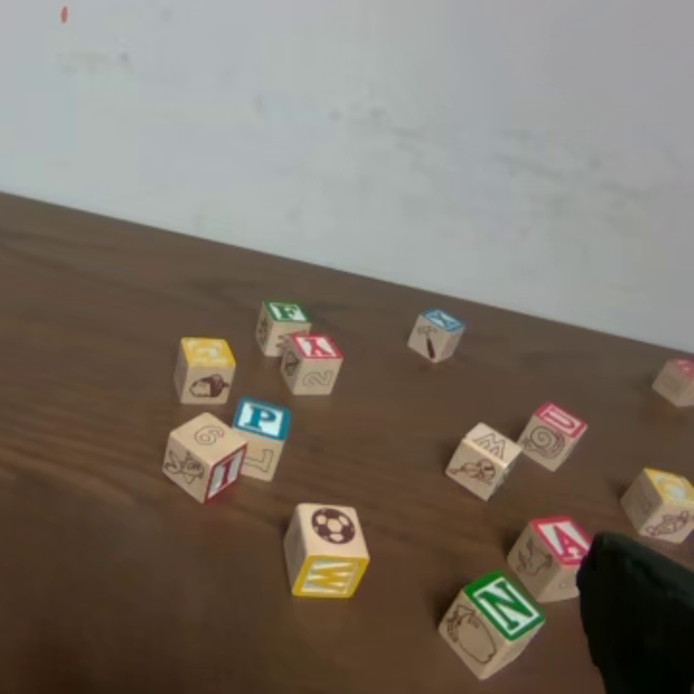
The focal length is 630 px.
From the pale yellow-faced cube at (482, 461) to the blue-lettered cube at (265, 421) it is 13 cm.
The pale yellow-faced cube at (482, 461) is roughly 3 cm across.
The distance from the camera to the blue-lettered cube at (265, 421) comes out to 34 cm.
